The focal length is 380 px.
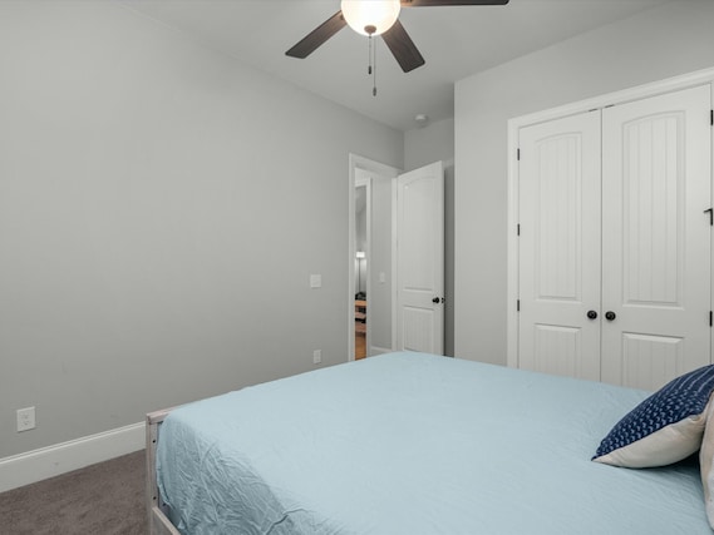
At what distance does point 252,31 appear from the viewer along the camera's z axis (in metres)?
2.69

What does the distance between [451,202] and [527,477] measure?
3.48m

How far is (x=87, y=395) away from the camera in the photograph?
233 cm

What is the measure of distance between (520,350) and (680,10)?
2.41 m

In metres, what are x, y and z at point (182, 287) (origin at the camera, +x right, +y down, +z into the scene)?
(-1.22, 0.14, 2.73)

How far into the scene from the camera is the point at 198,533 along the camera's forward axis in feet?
3.77

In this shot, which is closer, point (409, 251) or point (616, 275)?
point (616, 275)

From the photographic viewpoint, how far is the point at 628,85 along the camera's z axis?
8.00 feet

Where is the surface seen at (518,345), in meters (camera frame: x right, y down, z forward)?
(1.26, 0.60, 2.91)

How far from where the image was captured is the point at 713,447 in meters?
0.75

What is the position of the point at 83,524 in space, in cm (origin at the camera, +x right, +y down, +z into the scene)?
(-123, 116, 177)

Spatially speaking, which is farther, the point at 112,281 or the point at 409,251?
the point at 409,251

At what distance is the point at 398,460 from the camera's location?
39.6 inches

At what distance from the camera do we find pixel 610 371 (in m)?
2.50

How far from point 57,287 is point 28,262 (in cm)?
19

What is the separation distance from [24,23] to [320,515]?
9.28ft

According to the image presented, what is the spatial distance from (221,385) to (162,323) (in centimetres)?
66

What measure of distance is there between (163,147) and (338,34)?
1448 mm

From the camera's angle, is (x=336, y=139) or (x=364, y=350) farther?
(x=364, y=350)

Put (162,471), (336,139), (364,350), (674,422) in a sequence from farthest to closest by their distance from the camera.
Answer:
(364,350)
(336,139)
(162,471)
(674,422)

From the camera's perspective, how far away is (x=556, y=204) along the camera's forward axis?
8.98 ft

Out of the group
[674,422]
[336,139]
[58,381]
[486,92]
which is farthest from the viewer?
[336,139]

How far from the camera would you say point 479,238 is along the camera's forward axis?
3143 millimetres
